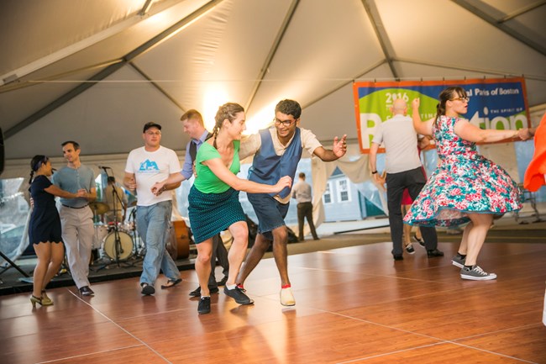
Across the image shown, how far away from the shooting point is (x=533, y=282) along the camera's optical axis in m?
4.20

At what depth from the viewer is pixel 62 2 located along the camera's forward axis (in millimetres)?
6391

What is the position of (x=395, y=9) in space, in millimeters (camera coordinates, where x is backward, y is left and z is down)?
(-11422, -2282, -3216)

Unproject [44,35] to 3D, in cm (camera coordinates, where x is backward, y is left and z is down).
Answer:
(-725, 270, -173)

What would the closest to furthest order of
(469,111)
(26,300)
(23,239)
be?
(26,300)
(469,111)
(23,239)

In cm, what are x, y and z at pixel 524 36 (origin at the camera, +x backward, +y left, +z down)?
(-1167, -480, -277)

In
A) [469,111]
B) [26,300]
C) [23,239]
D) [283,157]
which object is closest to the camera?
[283,157]

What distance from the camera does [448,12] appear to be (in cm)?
1141

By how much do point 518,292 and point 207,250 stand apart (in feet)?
7.01

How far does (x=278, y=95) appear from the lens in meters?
13.2

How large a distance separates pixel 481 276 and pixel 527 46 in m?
8.79

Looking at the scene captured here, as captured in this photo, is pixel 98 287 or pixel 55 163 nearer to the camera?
pixel 98 287

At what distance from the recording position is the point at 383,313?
360cm

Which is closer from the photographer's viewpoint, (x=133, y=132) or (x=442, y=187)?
(x=442, y=187)

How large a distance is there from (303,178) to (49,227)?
957cm

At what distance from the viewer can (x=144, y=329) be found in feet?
12.7

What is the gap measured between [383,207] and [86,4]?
10.8m

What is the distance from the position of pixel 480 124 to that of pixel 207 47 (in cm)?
519

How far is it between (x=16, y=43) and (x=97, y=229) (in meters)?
5.13

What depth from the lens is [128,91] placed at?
12023 mm

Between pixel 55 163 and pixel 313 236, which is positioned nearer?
pixel 55 163

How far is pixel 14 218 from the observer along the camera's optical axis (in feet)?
44.4

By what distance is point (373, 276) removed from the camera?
546 cm
